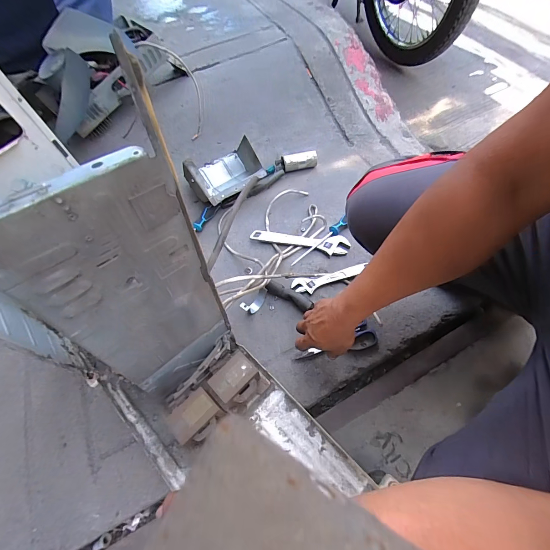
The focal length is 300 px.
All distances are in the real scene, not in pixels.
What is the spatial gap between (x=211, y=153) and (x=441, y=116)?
91.8 cm

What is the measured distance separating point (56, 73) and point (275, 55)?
0.666m

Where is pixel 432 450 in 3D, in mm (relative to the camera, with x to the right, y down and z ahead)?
(206, 229, 388)

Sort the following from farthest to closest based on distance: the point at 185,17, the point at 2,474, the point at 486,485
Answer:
the point at 185,17 → the point at 2,474 → the point at 486,485

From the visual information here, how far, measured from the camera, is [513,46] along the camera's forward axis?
1.314 meters

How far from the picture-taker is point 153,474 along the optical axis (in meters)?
0.515

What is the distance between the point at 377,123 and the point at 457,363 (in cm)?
78.5

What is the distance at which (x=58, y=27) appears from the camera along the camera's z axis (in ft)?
2.672

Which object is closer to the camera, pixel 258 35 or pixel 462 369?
pixel 462 369

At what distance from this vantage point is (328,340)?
45.0 centimetres

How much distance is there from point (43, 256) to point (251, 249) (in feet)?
1.739

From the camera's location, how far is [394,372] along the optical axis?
2.010 feet

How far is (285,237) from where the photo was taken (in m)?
0.748

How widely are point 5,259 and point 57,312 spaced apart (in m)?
0.072

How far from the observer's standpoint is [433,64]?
1.263 m

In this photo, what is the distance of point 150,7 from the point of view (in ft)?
4.286

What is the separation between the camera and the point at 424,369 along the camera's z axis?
0.610m

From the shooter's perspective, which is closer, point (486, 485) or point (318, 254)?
point (486, 485)

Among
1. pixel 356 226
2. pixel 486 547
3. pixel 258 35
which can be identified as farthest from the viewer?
pixel 258 35

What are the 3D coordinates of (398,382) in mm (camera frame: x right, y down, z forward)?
(251, 219, 603)

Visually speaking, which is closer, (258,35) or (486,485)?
(486,485)

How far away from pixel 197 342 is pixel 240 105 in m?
0.786

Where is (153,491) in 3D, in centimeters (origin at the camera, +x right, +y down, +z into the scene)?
(-20.7, 36.9, 50.5)
